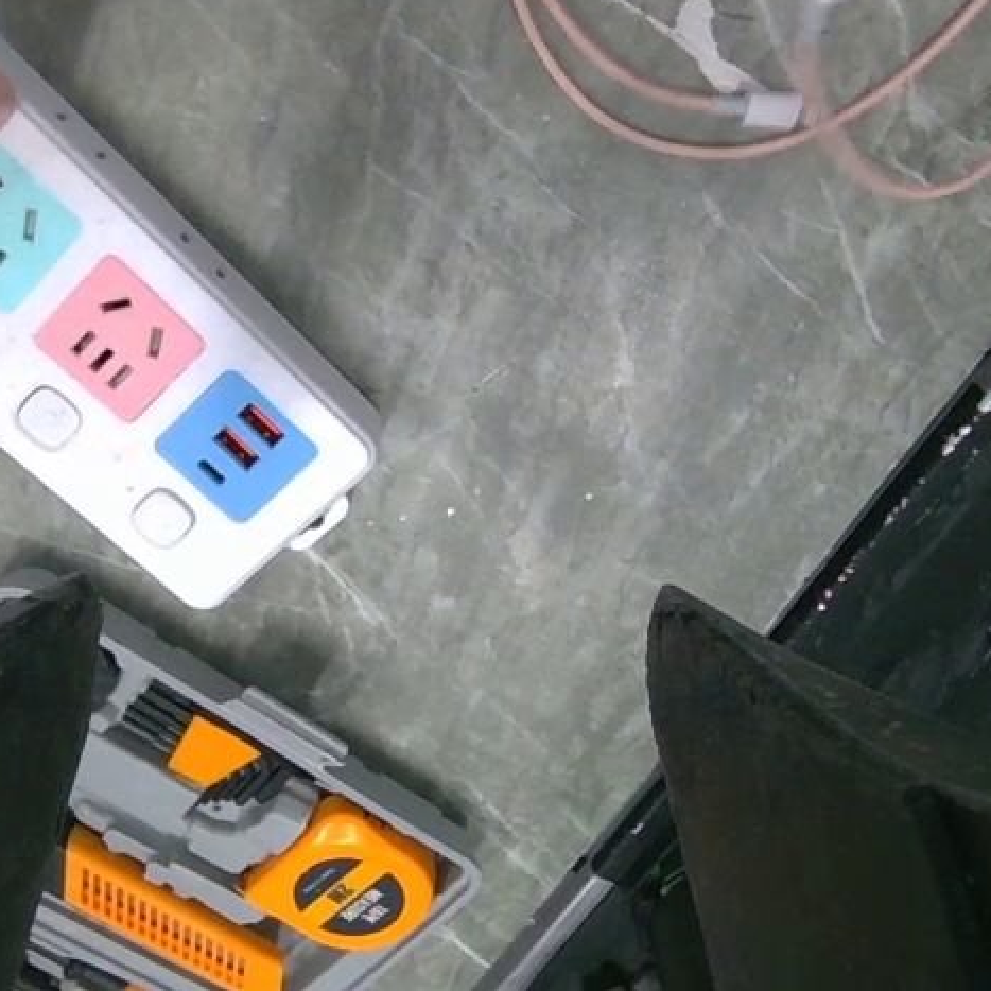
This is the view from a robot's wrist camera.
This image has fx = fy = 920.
Which side of the gripper, from the camera's view, would a correct description put the white power strip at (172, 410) on, right or left? left
Does the socket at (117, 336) fall inside the right half of the frame? no
